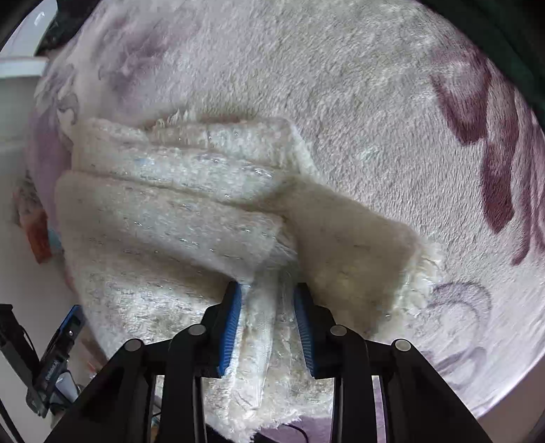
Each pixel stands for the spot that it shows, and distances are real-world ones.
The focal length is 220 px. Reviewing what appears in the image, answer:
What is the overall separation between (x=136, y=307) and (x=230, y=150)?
161 mm

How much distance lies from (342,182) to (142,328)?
0.727 ft

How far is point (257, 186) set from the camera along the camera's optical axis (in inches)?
6.30

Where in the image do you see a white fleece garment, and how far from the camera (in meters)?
[171, 220], 0.156 meters

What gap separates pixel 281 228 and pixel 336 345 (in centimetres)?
9.1

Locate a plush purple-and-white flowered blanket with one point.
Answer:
[357,87]

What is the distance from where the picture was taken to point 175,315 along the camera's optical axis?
155 millimetres

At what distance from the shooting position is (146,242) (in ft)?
0.52

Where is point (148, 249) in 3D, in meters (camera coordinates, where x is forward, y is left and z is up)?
(0.158, 0.103, -0.022)

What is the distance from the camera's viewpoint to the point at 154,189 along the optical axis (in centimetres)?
15.4

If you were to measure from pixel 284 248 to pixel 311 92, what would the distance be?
0.13 meters

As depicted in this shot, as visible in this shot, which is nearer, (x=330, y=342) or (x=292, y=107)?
(x=330, y=342)

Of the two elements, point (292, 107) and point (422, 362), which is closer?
point (422, 362)

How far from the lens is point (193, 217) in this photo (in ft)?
0.51

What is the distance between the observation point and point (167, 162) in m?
0.15

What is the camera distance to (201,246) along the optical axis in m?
0.16

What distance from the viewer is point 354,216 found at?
0.15 m

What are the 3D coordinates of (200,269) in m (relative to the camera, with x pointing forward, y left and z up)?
(0.158, 0.056, -0.036)
